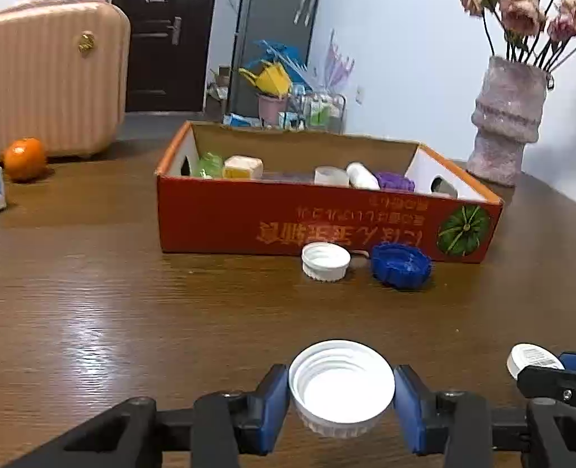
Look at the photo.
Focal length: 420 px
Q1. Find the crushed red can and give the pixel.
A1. The camera can't see the crushed red can from here.

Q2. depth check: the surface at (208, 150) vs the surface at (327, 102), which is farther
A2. The surface at (327, 102)

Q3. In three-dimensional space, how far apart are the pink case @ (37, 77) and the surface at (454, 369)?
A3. Around 62.8cm

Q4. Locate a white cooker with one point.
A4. I can't find the white cooker in this picture.

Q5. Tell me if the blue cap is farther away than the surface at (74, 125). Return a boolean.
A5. False

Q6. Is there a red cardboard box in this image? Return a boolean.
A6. True

